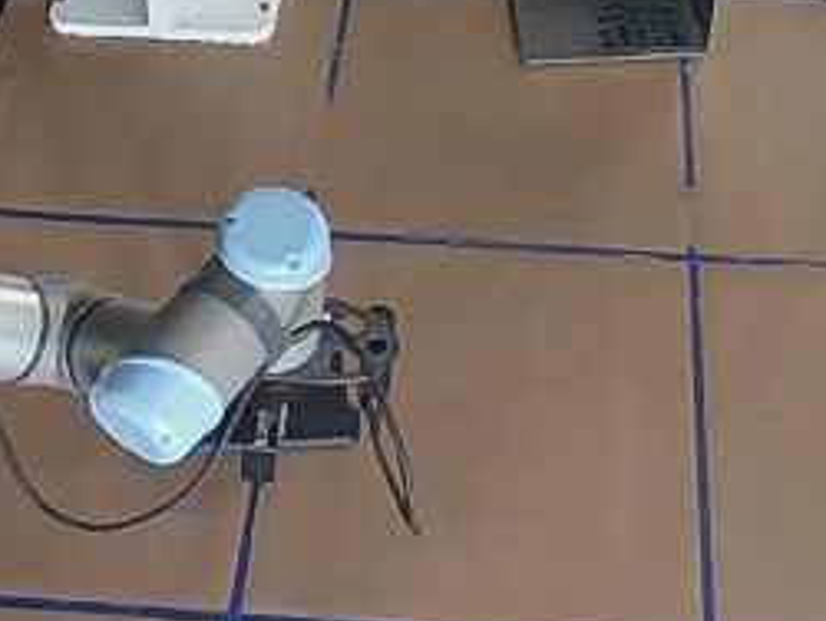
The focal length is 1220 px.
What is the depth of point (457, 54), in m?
1.403
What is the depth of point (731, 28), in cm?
142.5
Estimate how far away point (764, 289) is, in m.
1.219
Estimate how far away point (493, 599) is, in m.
1.031
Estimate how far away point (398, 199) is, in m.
1.276
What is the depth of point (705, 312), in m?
1.204
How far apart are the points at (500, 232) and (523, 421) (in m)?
0.221
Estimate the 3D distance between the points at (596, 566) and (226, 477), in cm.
33.8
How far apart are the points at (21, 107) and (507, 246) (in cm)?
56.7
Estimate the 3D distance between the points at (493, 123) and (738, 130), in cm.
26.8
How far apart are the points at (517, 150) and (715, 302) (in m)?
0.274
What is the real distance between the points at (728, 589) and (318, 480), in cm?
36.9
